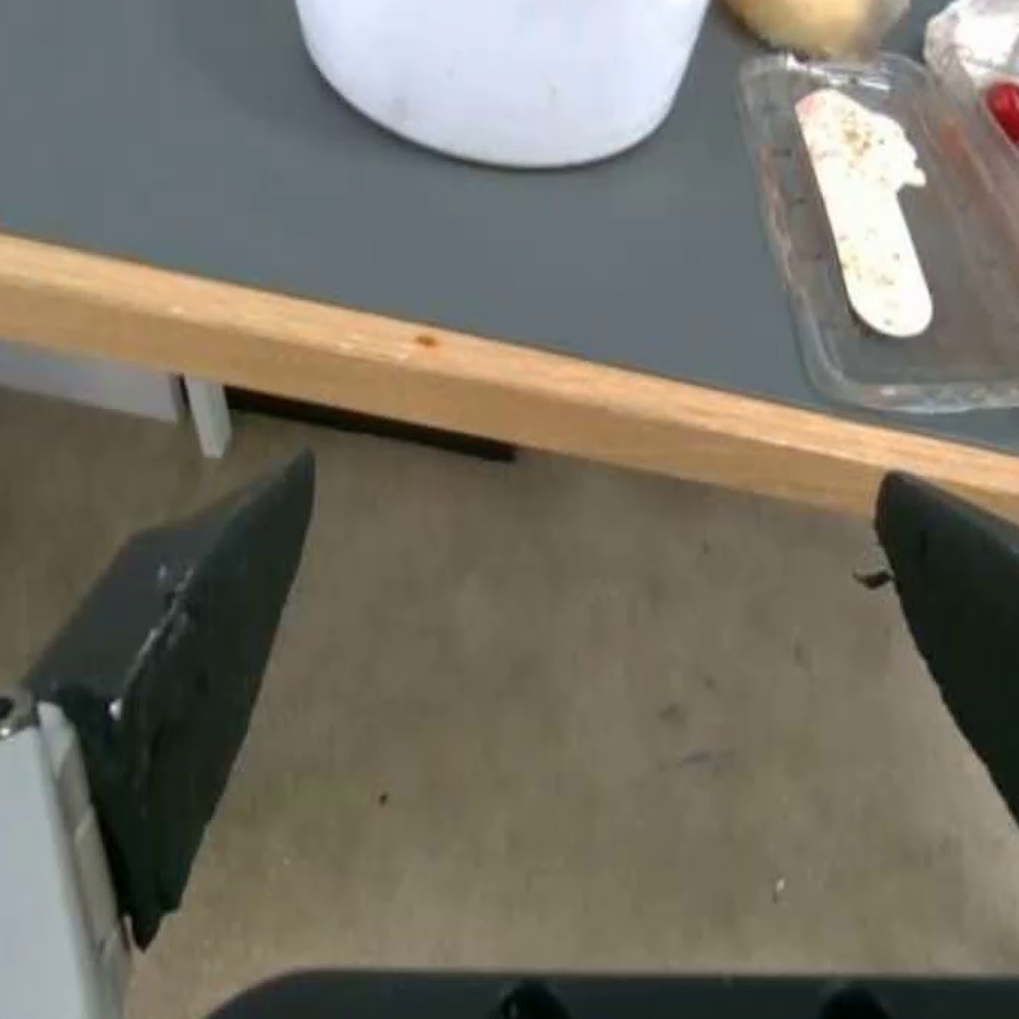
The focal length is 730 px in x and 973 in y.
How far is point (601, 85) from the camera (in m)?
0.307
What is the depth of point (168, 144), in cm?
29.9
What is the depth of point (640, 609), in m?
1.031
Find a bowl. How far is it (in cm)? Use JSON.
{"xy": [507, 41], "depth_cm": 28.3}
